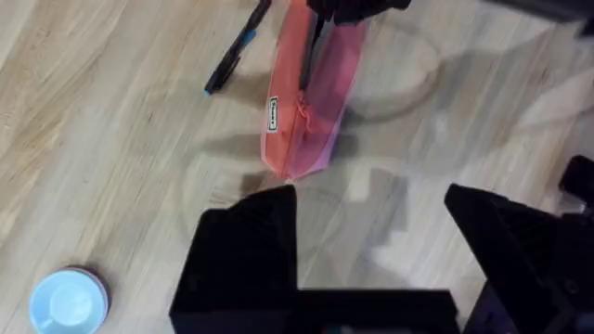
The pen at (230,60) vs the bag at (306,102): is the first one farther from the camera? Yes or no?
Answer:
Yes
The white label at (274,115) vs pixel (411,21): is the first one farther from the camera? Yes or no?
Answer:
No
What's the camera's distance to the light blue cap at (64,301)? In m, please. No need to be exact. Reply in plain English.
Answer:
From the lens, the light blue cap at (64,301) is about 0.37m away.
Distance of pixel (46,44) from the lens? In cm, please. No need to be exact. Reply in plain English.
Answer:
The distance from the camera to pixel (46,44) is 38cm.
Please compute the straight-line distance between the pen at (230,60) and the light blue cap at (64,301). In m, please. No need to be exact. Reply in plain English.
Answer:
The straight-line distance between the pen at (230,60) and the light blue cap at (64,301) is 0.32m.
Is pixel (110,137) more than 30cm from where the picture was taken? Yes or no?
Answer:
Yes
